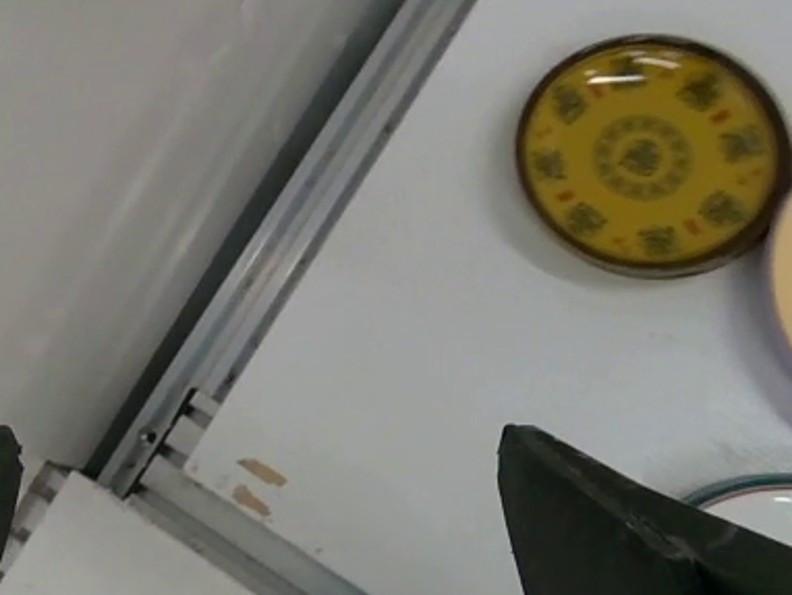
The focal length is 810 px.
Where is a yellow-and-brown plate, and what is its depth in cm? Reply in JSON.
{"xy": [654, 144], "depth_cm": 47.3}
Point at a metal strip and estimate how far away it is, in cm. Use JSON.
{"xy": [239, 316], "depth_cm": 53.3}
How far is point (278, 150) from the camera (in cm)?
59.1
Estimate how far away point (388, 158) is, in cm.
52.1
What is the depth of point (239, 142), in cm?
53.7
